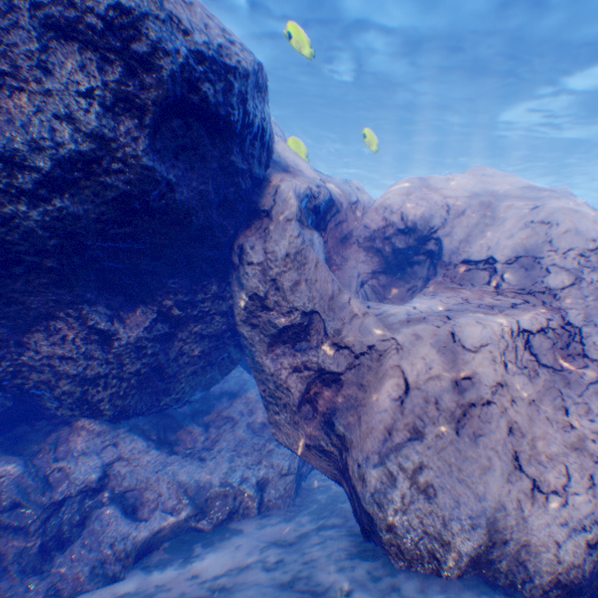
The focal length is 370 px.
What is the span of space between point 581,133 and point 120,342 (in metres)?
24.0

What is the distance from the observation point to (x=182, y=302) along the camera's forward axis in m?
5.29

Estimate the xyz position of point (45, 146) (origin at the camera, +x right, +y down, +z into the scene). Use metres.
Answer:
(-2.14, -1.28, 3.30)

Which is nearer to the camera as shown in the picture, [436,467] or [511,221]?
[436,467]

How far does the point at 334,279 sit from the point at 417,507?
2.89 metres

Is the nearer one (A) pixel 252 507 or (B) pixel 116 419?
(B) pixel 116 419

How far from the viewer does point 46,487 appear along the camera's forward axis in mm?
5231

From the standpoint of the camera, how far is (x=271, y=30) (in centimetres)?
1404

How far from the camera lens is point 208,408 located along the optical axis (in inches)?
283

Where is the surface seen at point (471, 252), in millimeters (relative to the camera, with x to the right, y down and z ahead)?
(2808, -745, 5830)

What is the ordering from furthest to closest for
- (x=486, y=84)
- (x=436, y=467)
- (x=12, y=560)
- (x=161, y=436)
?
(x=486, y=84) → (x=161, y=436) → (x=12, y=560) → (x=436, y=467)

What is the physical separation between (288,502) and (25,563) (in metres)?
3.60

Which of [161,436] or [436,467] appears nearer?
[436,467]

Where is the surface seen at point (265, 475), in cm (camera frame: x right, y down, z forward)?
(-53, 292, 592)

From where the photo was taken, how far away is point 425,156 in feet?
84.7

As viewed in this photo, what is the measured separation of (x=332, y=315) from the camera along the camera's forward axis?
4.95 metres

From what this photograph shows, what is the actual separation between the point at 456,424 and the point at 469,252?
3081 millimetres

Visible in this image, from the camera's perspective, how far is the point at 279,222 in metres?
5.02

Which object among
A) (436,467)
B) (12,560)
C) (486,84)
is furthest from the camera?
(486,84)

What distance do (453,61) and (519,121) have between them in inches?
269

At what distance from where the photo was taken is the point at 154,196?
3988 mm

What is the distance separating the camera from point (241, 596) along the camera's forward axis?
11.1 ft

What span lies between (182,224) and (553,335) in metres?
4.80
